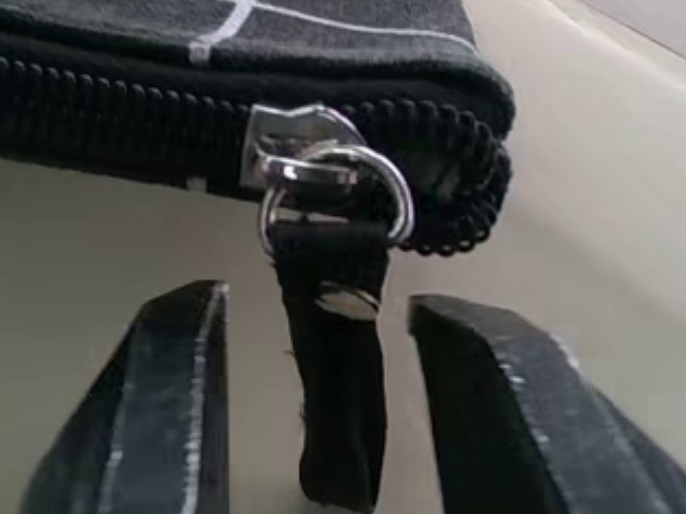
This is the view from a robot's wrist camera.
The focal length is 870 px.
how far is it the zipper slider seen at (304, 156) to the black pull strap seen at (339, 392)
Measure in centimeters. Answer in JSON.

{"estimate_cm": 3.0}

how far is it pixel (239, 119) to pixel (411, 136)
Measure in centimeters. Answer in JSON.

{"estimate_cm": 1.7}

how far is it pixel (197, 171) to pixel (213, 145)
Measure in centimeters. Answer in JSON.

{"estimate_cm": 0.3}

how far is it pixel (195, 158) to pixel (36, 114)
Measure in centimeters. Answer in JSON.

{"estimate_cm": 1.6}

